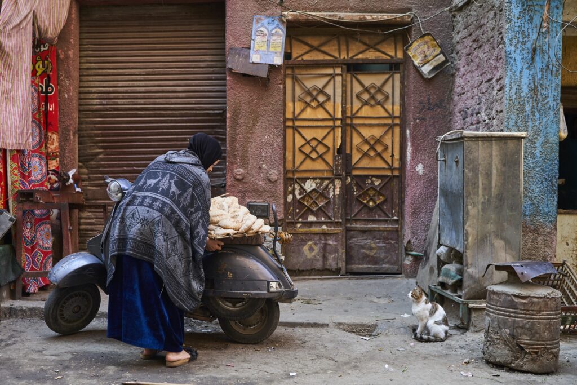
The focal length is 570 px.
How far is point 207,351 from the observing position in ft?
15.0

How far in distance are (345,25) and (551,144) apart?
2.92 meters

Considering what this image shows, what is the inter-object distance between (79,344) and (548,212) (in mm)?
4431

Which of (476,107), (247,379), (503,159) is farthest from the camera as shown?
(476,107)

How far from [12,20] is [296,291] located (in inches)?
155

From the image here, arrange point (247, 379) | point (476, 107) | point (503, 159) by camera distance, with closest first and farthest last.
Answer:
1. point (247, 379)
2. point (503, 159)
3. point (476, 107)

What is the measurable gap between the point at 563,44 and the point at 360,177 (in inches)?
123

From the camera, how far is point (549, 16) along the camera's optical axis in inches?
216

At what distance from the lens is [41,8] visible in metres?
6.16

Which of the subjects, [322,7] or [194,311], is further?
[322,7]

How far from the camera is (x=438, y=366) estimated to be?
170 inches

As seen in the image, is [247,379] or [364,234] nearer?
[247,379]

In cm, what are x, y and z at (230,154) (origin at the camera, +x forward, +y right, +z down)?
(691, -71, -47)

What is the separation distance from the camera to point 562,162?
8.54m

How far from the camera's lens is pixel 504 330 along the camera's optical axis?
13.8 feet

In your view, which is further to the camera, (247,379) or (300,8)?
(300,8)

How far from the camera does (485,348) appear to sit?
4344 millimetres

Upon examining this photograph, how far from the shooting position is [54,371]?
158 inches

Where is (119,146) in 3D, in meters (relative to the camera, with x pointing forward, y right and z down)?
(7.22, -2.15, -0.58)

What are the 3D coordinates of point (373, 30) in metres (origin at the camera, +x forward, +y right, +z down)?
(7.12, 1.06, -2.04)

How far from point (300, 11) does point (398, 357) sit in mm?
4270

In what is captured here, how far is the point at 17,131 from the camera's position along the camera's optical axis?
5.75 metres

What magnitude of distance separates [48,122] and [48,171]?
0.57 m
